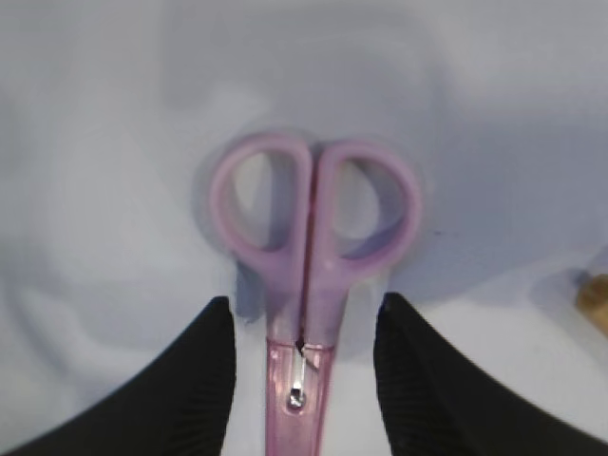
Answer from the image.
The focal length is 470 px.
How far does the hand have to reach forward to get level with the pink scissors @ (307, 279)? 0.5 centimeters
